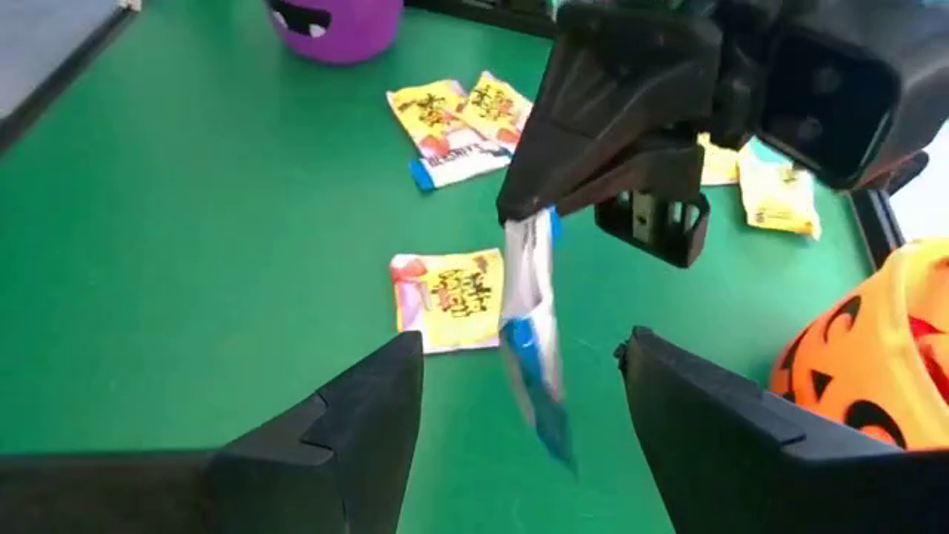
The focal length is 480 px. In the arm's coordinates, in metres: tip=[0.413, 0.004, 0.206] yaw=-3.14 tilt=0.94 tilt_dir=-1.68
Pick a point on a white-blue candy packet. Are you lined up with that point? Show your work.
White-blue candy packet: pixel (528, 318)
Where the gripper would land if lowered straight down: (446, 488)
Error right in the image ≈ 0.006 m
Error up in the image ≈ 0.019 m
Image right, in the arm's axes = (cos(yaw), sin(yaw)) = (cos(-3.14), sin(-3.14)) = (-1.000, -0.002)
Image up, in the arm's axes = (-sin(yaw), cos(yaw)) = (0.002, -1.000)
Move = error right · image right + error up · image up = 0.006 · (-1.000, -0.002) + 0.019 · (0.002, -1.000) = (-0.006, -0.019) m
Target = tip + move = (0.413, 0.004) + (-0.006, -0.019) = (0.407, -0.015) m
Distance to move = √((-0.006)² + (-0.019)²) = 0.01992 m
Lined up (within 0.02 m)? 0.01992 < 0.02, so yes
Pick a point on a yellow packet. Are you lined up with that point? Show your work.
Yellow packet: pixel (450, 287)
Where the gripper would land if lowered straight down: (446, 488)
Error right in the image ≈ -0.004 m
Error up in the image ≈ 0.131 m
Image right, in the arm's axes = (cos(yaw), sin(yaw)) = (cos(-3.14), sin(-3.14)) = (-1.000, -0.002)
Image up, in the arm's axes = (-sin(yaw), cos(yaw)) = (0.002, -1.000)
Move = error right · image right + error up · image up = -0.004 · (-1.000, -0.002) + 0.131 · (0.002, -1.000) = (0.004, -0.131) m
Target = tip + move = (0.413, 0.004) + (0.004, -0.131) = (0.417, -0.127) m
Distance to move = √(0.004² + (-0.131)²) = 0.131 m
Lined up (within 0.02 m)? 0.131 ≥ 0.02, so no
